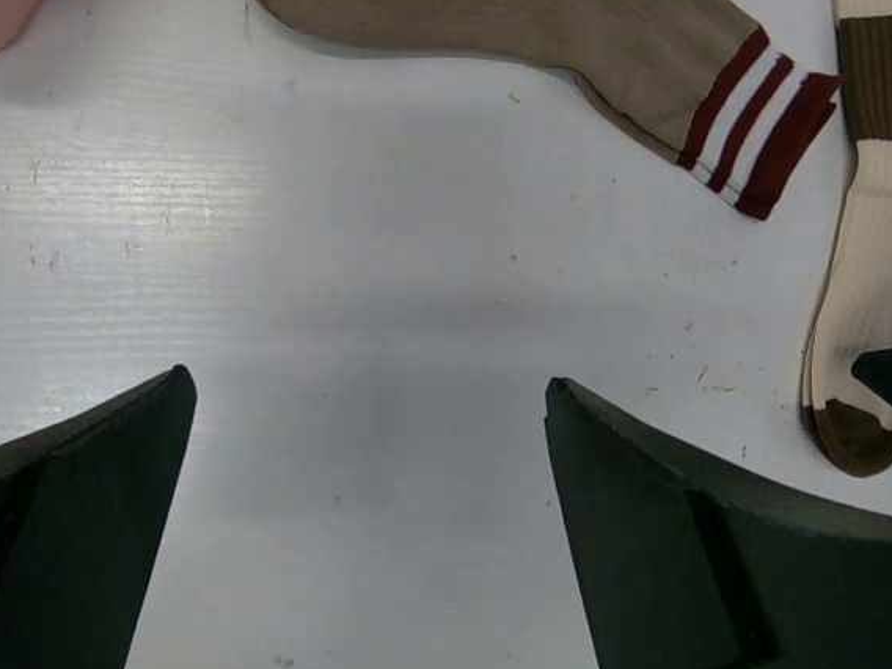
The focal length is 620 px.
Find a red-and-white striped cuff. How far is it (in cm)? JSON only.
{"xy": [765, 107], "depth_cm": 31.2}
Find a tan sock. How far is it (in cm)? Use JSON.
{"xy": [853, 424], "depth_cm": 33.3}
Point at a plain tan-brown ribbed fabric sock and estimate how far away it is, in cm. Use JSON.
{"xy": [616, 8], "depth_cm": 29.0}
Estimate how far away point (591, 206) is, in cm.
30.4
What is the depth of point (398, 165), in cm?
28.4
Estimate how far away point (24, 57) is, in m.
0.250
